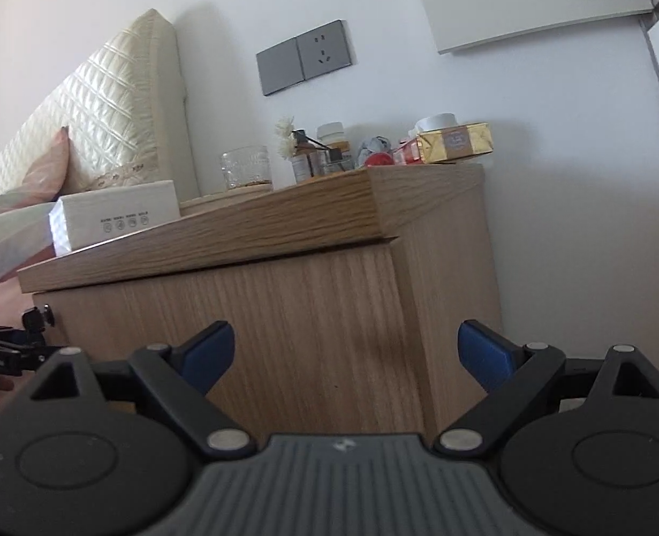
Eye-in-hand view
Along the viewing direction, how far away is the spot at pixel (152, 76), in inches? 25.0 inches
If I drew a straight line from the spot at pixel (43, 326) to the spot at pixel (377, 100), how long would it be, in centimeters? 53.2 centimeters
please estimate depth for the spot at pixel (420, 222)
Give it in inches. 6.7 inches
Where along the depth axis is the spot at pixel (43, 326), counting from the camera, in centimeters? 30.3 centimeters
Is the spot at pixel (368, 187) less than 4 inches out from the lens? no
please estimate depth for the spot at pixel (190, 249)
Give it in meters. 0.176 meters
